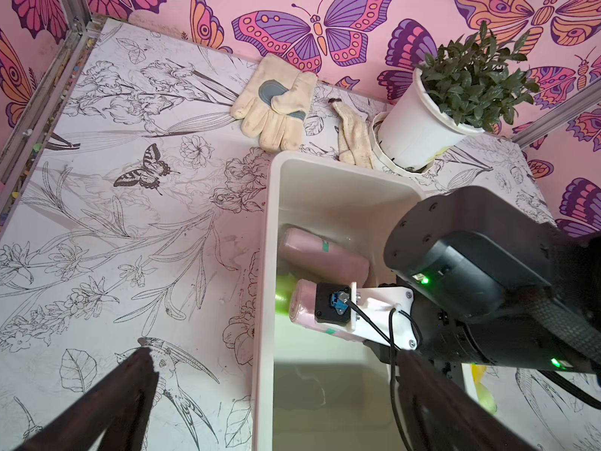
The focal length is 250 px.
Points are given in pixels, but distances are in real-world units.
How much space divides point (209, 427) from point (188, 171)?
322 mm

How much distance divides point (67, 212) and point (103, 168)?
7.5 cm

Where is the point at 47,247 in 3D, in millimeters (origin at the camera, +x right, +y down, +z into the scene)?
(-311, 25, 283)

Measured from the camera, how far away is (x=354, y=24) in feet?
1.647

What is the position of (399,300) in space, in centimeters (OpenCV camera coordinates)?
(8.8, 6.3, 23.8)

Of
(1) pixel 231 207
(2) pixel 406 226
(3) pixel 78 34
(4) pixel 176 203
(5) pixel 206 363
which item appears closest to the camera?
(2) pixel 406 226

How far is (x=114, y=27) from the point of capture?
432 mm

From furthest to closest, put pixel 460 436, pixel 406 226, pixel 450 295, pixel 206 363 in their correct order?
pixel 206 363 → pixel 406 226 → pixel 450 295 → pixel 460 436

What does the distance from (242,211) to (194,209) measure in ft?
0.238

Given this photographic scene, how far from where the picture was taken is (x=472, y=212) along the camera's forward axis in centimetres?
14.9

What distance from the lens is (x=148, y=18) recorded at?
45.2 cm

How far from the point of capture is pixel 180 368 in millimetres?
293

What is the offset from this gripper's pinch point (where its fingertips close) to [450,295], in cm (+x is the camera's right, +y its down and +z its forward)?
(10.0, -0.9, 6.9)

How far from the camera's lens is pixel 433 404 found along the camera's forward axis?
0.278 feet

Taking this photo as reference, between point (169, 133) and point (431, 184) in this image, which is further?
point (431, 184)

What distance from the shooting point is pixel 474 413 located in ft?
0.233

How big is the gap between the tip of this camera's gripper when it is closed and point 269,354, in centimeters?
11.9

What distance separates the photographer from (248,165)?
1.416ft

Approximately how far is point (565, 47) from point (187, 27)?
81.2 centimetres

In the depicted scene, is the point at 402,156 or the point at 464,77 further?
the point at 402,156

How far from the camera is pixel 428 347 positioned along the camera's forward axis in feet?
0.727

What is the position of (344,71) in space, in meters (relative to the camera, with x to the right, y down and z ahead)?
(0.097, -0.329, 0.584)

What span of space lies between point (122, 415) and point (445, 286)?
0.169 meters

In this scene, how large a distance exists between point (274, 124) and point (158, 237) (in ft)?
0.916

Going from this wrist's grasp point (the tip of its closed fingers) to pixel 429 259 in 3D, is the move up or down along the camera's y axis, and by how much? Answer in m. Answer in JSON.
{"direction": "up", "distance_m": 0.030}

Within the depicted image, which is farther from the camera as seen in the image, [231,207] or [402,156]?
[402,156]

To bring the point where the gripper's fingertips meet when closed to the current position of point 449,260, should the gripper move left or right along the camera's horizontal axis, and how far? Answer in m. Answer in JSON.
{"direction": "right", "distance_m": 0.094}
